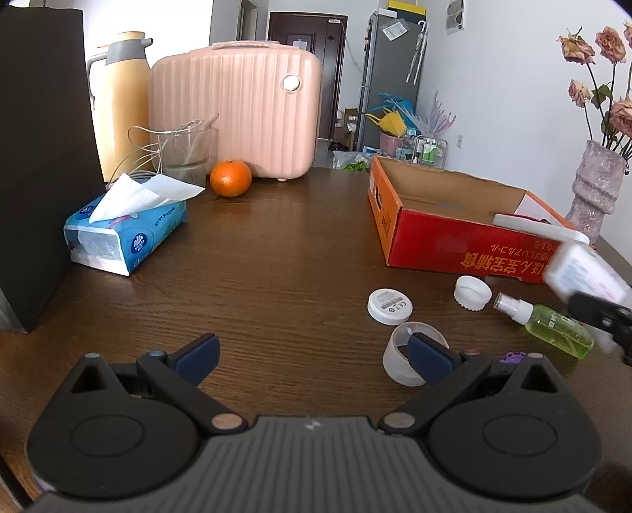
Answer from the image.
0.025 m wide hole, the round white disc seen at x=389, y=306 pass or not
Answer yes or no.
no
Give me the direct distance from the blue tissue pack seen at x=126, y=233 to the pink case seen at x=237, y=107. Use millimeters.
287
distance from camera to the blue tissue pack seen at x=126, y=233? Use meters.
0.247
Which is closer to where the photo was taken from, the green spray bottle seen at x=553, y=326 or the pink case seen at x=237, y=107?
green spray bottle
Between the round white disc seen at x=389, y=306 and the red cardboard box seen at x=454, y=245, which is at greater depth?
red cardboard box
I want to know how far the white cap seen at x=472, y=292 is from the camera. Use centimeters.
26.7
